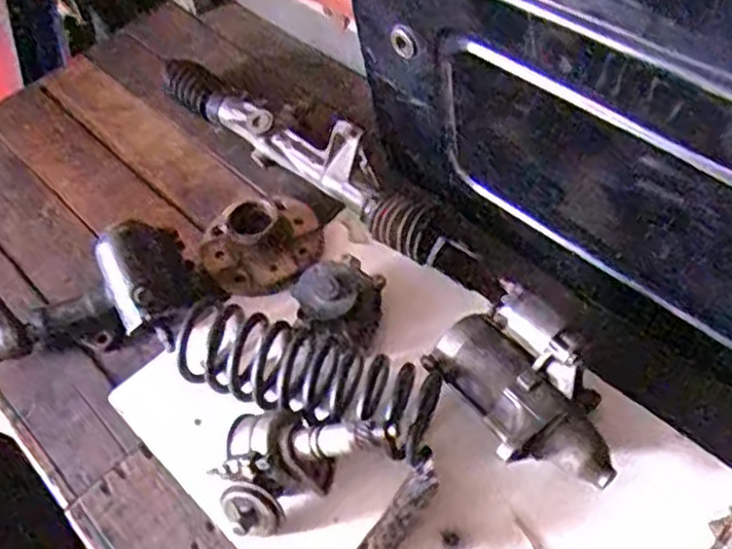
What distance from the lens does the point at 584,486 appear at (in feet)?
2.275

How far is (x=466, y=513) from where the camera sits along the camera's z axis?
2.256ft

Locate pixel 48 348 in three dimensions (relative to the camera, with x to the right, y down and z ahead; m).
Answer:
(-0.350, 0.081, 0.847)

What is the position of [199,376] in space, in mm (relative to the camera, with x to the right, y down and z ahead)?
(-170, 105, 786)

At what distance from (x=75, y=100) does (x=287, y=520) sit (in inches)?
27.40

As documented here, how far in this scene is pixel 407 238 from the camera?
2.793ft

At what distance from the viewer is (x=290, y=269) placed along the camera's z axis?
86.4 centimetres

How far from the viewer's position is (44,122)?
1.059 metres

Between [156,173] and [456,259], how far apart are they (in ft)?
1.431

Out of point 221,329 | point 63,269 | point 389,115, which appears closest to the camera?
point 221,329

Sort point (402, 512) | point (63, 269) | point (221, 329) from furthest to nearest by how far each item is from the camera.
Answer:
point (63, 269) > point (221, 329) > point (402, 512)

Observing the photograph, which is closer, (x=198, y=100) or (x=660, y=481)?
(x=660, y=481)

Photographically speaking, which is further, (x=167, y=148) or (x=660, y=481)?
(x=167, y=148)

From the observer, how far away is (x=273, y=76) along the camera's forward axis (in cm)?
98.2

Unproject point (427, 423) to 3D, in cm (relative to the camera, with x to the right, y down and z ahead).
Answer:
(5.8, 14.1, 73.1)

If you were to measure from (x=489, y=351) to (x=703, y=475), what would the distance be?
0.219 m

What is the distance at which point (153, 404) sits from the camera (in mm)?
801

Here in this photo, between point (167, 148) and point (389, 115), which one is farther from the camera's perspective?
point (167, 148)

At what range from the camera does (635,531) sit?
2.227ft

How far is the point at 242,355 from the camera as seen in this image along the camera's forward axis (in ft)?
2.493

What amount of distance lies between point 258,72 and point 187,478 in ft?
1.690

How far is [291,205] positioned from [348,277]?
175 millimetres

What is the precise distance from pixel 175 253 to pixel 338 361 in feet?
0.718
